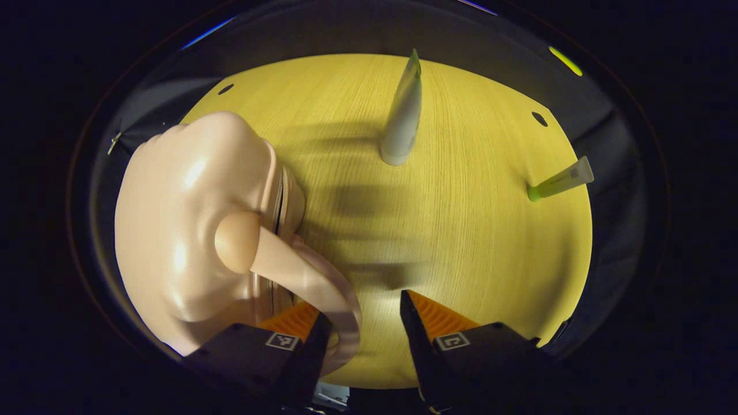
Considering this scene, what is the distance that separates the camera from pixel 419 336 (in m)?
0.079

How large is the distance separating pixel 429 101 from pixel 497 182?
0.181 meters

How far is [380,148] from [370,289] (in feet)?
0.593

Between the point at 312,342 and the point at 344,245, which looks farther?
the point at 344,245

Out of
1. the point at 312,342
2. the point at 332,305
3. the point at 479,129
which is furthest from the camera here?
the point at 479,129

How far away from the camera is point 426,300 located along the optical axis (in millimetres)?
123

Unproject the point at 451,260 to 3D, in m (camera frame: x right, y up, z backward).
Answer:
(0.092, -0.063, -0.184)

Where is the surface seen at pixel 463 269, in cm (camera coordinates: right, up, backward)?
(10.9, -7.6, -18.1)

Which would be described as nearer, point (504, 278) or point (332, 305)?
point (332, 305)

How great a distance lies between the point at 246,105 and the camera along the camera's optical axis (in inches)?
10.07

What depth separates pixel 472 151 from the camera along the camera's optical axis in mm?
217

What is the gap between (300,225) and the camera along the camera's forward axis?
19.8 cm

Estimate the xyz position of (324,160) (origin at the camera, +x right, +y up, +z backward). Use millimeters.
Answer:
(-54, 71, -218)

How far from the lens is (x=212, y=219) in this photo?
6.5 cm

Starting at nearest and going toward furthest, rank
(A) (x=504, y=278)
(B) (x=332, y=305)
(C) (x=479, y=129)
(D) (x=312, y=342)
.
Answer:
(D) (x=312, y=342)
(B) (x=332, y=305)
(A) (x=504, y=278)
(C) (x=479, y=129)

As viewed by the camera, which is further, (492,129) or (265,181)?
(492,129)

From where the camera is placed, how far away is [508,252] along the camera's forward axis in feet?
0.597

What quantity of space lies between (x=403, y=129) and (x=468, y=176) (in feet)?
0.387

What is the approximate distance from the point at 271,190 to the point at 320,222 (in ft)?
0.309

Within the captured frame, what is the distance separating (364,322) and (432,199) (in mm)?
176

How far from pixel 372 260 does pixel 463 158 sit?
18.7 cm

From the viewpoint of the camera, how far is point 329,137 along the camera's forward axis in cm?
22.7

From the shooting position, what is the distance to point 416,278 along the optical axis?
0.181 m
